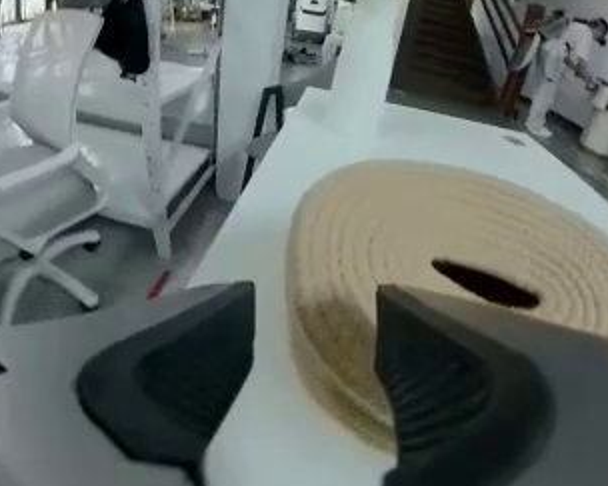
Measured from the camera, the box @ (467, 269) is 6 inches away.
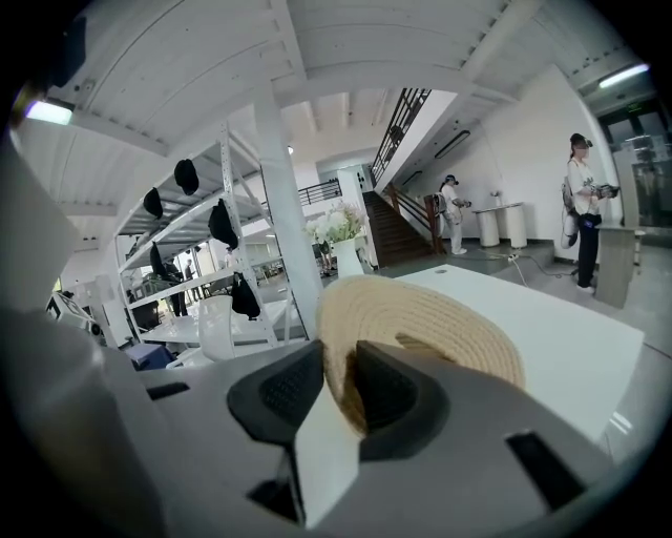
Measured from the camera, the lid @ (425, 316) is 5 inches away.
